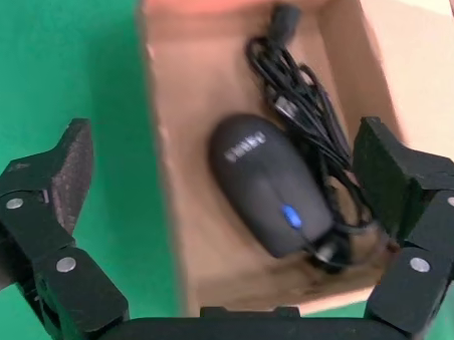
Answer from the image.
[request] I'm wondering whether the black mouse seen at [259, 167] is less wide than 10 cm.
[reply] Yes.
